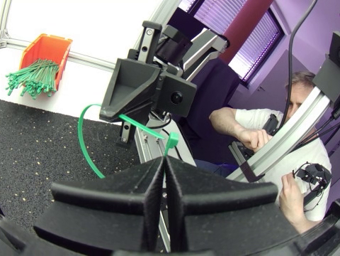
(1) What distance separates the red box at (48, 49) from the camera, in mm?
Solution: 432 mm
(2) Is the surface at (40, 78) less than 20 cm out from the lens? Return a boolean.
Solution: false
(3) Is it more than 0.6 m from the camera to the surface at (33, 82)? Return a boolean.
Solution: false
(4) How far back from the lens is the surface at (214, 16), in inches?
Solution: 87.4 in
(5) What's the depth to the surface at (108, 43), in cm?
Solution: 63.1 cm
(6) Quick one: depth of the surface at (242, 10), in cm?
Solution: 179.9 cm
